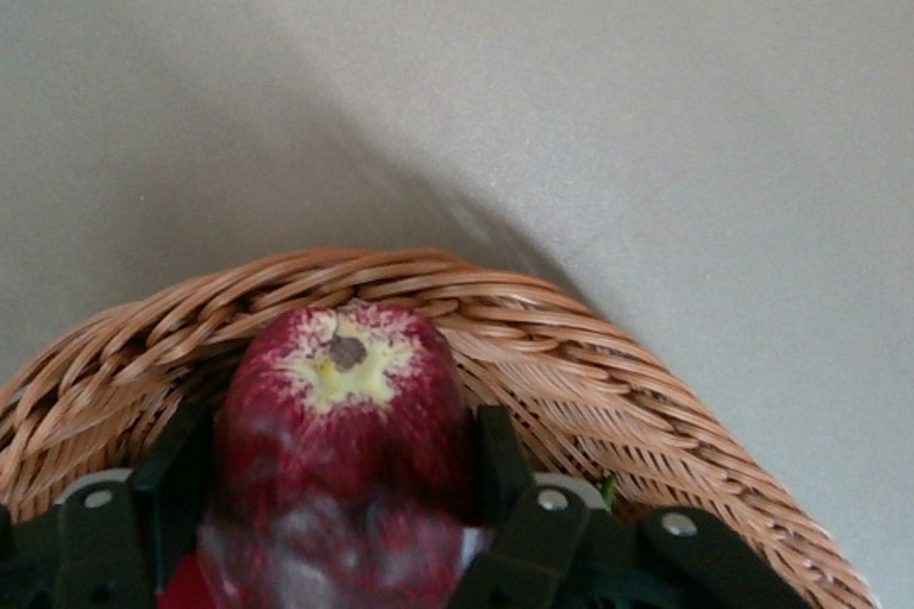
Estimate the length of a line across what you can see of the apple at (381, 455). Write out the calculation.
True span ≈ 5.5 cm
Opposite edges: (214, 455), (474, 455)
Span in the image = 474 − 214 = 260 px
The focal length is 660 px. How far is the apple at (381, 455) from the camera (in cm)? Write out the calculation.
Distance = focal length × true span ÷ span in the image = 660 × 5.5 ÷ 260 = 14.0 cm
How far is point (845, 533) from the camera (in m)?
0.273
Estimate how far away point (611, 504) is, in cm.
18.9
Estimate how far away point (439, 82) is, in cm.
21.2
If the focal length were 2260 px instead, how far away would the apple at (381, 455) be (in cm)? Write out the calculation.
Distance = focal length × true span ÷ span in the image = 2260 × 5.5 ÷ 260 = 47.8 cm
